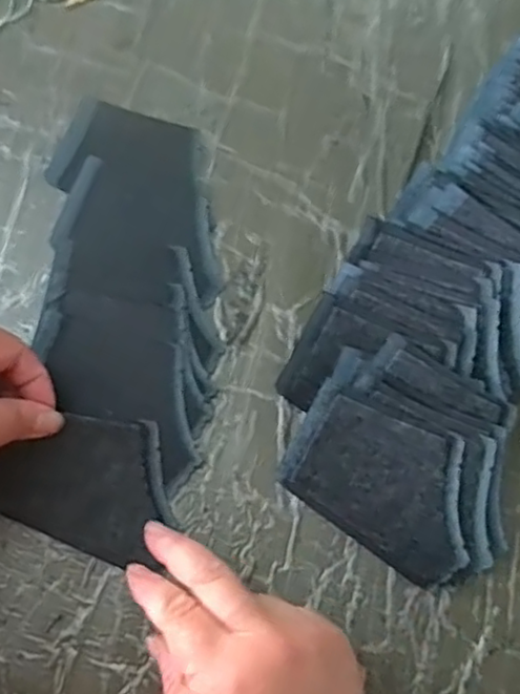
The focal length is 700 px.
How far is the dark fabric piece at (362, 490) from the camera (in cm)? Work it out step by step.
Opposite edges: (295, 434), (467, 562)
Physical size: about 11.2 cm
Size in pixels = sqrt((467 - 295)^2 + (562 - 434)^2) = 214 px
Distance from the camera = focal length * physical size / size in pixels = 700 * 11.2 / 214 = 36.6 cm
